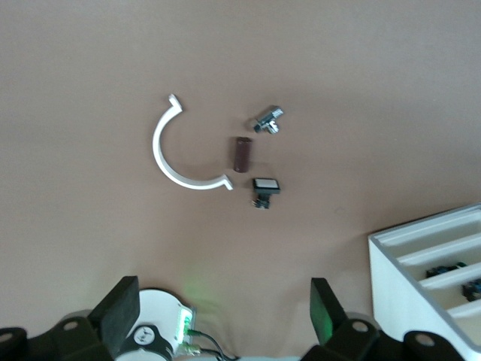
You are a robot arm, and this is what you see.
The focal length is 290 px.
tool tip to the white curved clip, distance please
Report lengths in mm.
389
